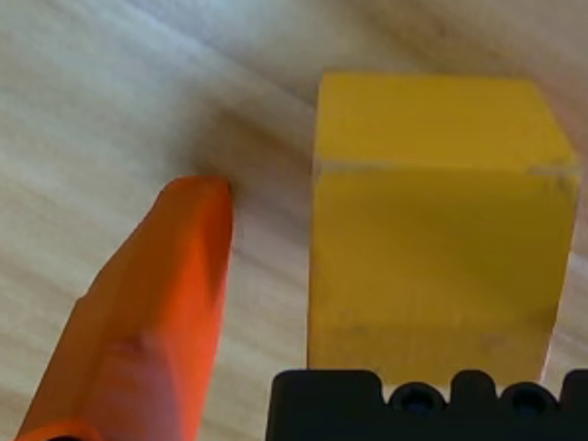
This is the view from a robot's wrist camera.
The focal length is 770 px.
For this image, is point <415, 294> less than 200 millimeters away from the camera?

Yes.

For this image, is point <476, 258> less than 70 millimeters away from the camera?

No.

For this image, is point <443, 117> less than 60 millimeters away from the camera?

No.

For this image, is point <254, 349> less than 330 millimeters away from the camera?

Yes.

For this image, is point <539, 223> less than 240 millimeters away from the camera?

Yes.

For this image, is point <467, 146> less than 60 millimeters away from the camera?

No.

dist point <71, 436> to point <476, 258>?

60 millimeters.

